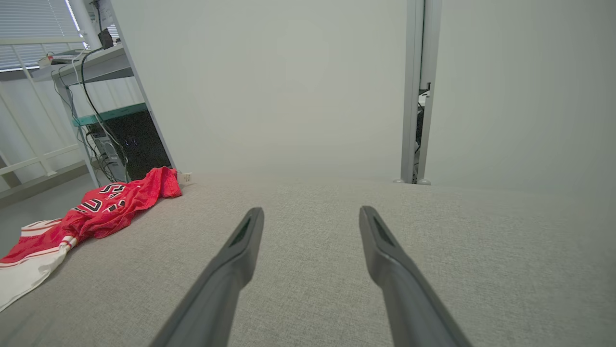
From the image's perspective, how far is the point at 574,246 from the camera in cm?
23.7

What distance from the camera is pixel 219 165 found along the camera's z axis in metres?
0.97

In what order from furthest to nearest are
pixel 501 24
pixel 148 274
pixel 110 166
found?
pixel 110 166 > pixel 501 24 > pixel 148 274

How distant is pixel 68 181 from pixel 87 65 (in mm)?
1517

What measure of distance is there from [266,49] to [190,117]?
0.42 metres

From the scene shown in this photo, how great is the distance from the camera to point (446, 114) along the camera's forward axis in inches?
23.17

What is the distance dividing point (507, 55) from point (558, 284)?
514 mm

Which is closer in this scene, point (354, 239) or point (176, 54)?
point (354, 239)

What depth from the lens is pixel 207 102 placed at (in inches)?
33.08

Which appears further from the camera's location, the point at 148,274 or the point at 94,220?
the point at 94,220

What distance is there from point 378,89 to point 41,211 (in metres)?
2.26

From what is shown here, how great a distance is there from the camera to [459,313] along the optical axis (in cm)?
19.2

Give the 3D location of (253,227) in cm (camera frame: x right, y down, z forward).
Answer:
(-2.1, 1.3, 9.1)

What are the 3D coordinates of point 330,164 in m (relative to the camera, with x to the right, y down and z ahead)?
(0.074, -0.091, 0.773)

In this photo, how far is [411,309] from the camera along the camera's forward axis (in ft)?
0.21

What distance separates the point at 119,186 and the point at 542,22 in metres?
0.93

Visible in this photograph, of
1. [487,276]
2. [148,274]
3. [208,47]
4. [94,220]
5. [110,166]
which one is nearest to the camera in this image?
[487,276]

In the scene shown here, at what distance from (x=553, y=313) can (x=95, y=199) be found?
0.68 metres

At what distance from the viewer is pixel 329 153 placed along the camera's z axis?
0.76m

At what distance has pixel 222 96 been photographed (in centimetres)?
80.7

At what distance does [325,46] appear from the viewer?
61.6 cm

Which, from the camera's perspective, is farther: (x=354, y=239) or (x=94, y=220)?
(x=94, y=220)

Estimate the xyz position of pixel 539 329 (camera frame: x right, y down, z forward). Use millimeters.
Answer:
(176, 104, 171)
